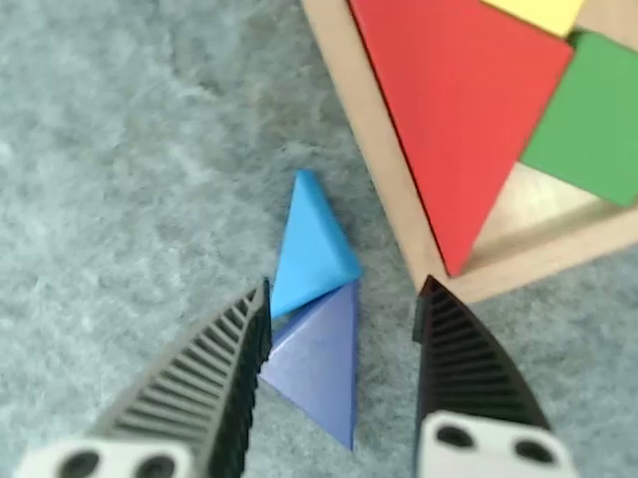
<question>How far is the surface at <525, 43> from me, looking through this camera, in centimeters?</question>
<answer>11 centimeters</answer>
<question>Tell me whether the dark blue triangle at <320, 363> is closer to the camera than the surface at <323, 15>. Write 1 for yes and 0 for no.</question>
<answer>0</answer>
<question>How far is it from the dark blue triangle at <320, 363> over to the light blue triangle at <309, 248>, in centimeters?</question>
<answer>4 centimeters</answer>
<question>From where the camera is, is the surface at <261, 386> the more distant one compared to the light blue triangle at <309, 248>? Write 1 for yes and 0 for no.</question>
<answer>1</answer>
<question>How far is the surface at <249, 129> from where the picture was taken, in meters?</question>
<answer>0.12 meters</answer>
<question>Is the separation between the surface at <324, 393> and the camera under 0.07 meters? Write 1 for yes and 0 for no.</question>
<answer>0</answer>
